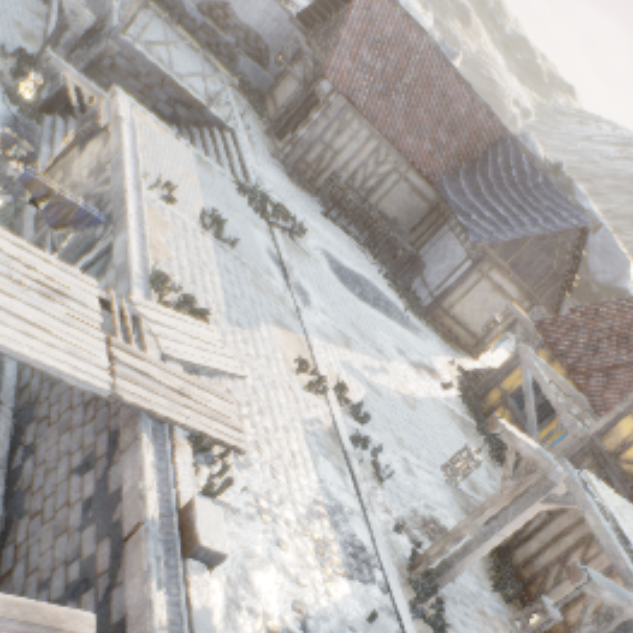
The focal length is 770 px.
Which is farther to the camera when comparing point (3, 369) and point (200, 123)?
point (200, 123)

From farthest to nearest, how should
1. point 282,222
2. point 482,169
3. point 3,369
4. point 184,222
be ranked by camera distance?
point 482,169 → point 282,222 → point 184,222 → point 3,369

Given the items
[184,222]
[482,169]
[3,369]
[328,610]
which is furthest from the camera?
[482,169]

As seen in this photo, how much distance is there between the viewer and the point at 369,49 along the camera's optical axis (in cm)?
2689

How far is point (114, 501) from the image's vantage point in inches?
380

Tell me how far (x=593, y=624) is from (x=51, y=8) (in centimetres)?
3004

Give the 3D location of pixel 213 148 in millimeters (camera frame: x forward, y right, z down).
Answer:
(24457, -2845, -4632)

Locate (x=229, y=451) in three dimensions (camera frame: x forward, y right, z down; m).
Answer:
(10.52, -1.14, 1.89)

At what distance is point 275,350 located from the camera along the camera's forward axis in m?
14.9

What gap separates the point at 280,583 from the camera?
9348mm

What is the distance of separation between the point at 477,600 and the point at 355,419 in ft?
14.0

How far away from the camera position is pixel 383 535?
484 inches

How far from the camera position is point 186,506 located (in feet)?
29.0

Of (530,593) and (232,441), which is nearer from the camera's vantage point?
(232,441)

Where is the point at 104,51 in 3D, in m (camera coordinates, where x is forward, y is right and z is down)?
(23.89, -5.61, -6.92)

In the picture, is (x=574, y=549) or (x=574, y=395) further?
(x=574, y=395)

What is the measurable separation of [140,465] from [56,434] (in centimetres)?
299

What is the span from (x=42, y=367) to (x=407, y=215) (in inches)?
831

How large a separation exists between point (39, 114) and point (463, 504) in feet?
53.2

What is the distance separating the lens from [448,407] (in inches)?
810

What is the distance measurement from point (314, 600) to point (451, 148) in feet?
72.6

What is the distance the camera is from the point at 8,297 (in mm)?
9668

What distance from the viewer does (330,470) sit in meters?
12.7
